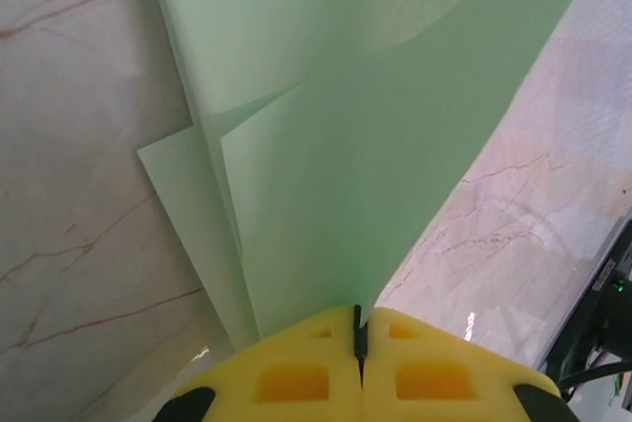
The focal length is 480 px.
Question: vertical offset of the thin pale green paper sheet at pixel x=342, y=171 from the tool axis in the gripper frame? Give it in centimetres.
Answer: up 3.2cm

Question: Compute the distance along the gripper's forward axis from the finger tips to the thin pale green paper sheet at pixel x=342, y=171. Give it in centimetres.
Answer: roughly 0.8cm

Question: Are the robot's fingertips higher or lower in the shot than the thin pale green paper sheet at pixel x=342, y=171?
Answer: lower

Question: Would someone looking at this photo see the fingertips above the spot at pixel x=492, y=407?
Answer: yes

